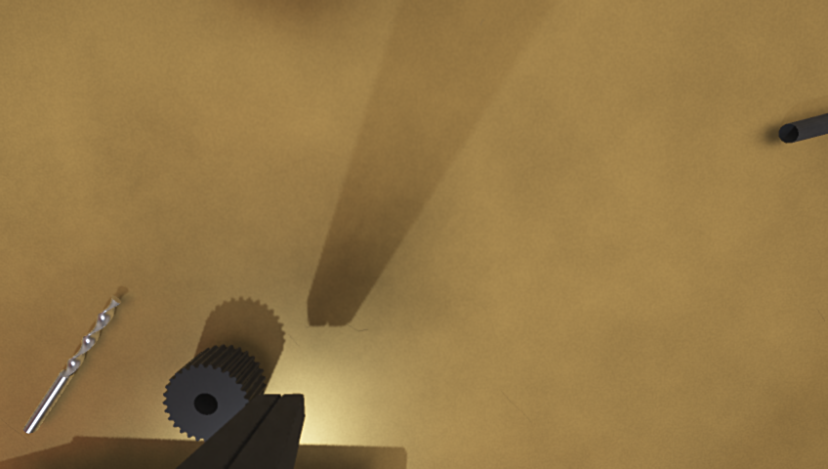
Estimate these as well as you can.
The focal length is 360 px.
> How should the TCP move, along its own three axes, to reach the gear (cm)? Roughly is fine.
It needs 2 centimeters to the left, 1 centimeter up and 0 centimeters forward.
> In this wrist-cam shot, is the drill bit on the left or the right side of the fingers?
Hmm, left.
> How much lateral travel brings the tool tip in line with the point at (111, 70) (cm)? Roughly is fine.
Something like 5 centimeters to the left.
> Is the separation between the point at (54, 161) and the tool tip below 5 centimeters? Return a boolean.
false
